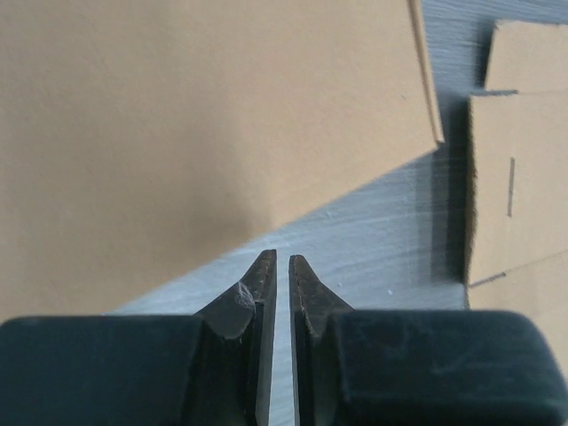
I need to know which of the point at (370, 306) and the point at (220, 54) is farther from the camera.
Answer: The point at (370, 306).
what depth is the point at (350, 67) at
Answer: Approx. 176 millimeters.
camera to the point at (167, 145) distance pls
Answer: Approx. 146 millimeters.
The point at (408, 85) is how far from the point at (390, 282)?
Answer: Approx. 169 millimeters.
